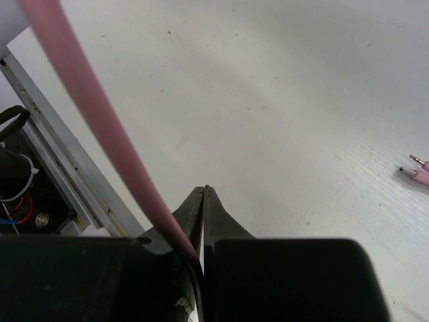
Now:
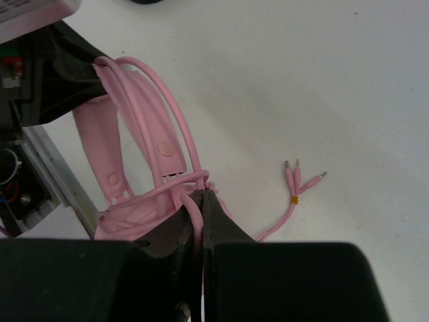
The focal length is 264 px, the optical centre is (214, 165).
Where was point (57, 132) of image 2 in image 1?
[87, 132]
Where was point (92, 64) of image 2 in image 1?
moved
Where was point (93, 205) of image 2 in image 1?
[137, 226]
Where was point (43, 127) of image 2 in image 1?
[67, 127]
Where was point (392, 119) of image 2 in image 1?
out of view
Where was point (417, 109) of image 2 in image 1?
out of view
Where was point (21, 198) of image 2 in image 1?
[36, 219]
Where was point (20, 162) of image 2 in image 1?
[36, 170]
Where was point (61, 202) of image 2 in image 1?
[91, 223]
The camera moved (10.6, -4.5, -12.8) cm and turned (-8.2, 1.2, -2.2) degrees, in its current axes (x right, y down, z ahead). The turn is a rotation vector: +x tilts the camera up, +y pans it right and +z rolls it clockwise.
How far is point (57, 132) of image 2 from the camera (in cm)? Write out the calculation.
Same point in image 1: (87, 132)
Lens distortion: small
Corrected for the turn = (87, 132) rotated by (8.2, -1.2, 2.2) degrees = (78, 87)
Parallax in y = 87 − 132 = -45 px
Pixels from centre = 87 − 165 = -78 px
Depth = (focal length × move down − pixels from centre × move ahead) / parallax = (264 × (-4.5) − (-78) × (-12.8)) / (-45) = (-1188 − 998.4) / (-45) = -2186.4 / (-45) = 48.6 cm
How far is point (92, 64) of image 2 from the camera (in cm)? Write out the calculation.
Same point in image 1: it moved, so can't triangulate
Estimated depth ≈ 19.4 cm
